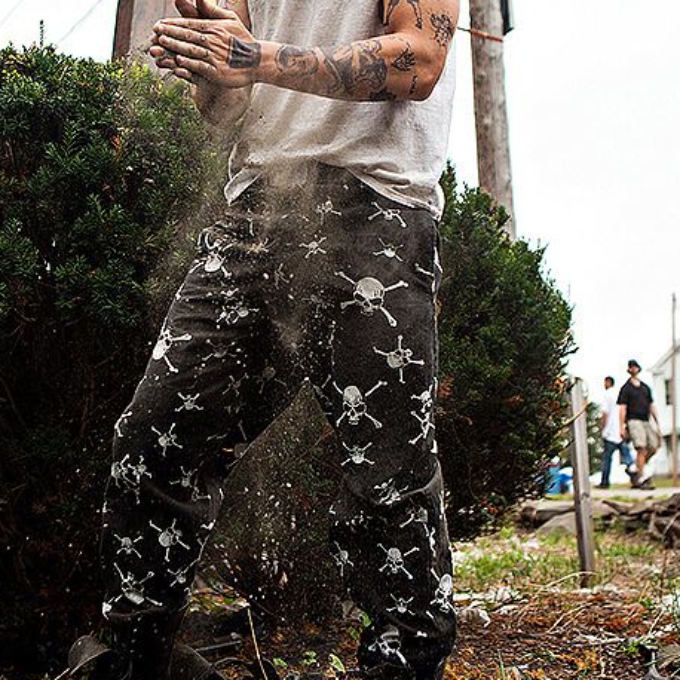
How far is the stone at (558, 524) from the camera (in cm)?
945.3
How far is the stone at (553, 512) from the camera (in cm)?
1014.8
